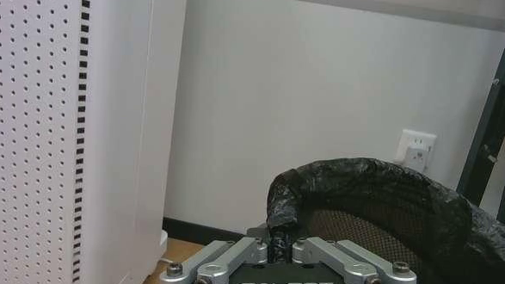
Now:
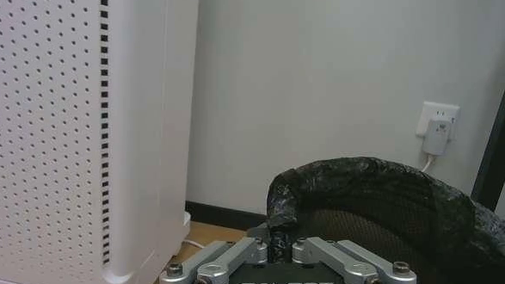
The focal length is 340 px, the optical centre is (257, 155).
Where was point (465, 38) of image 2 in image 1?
[443, 70]
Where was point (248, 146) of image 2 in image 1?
[229, 166]
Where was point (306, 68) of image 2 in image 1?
[289, 91]
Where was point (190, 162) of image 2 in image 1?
[170, 179]
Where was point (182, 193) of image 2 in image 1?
[161, 209]
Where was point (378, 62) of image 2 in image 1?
[360, 89]
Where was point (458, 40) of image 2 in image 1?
[435, 72]
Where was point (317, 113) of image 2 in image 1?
[299, 135]
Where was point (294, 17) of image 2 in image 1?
[279, 41]
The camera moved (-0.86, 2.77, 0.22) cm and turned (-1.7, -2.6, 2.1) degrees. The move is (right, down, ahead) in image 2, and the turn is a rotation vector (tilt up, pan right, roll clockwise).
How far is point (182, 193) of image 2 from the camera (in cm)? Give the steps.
In image 1: (161, 209)
Lens distortion: small
With the camera's turn undone = (161, 209) rotated by (1.7, 2.6, -2.1) degrees = (180, 201)
Parallax in y = 201 - 193 = 8 px, too small to triangulate
Depth by eye ≈ 73.7 cm
